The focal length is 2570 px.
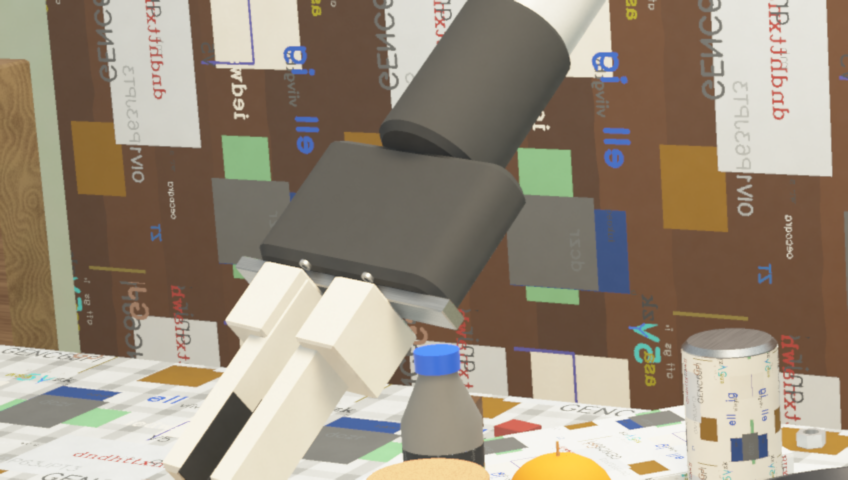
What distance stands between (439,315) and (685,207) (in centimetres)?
138.0

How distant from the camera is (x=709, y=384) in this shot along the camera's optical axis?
1753mm

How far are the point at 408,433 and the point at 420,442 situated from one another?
1.1 cm

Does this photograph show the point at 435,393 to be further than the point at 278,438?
Yes

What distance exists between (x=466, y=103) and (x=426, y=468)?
0.523 meters

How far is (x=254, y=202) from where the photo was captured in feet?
8.324

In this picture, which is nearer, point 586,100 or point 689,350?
point 689,350

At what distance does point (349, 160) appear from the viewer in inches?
39.18

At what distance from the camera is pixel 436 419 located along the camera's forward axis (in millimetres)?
1654

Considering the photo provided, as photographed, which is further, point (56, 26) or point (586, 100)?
point (56, 26)

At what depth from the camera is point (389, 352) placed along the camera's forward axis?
3.097 ft

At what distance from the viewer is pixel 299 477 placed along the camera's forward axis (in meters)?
1.944

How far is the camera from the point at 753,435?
5.766ft

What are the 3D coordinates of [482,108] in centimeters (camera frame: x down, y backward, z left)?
(-5.0, -97.4, -2.2)

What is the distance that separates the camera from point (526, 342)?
2.405 m

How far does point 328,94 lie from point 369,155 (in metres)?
1.477

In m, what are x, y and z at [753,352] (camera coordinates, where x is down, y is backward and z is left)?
(0.076, -1.748, -0.224)
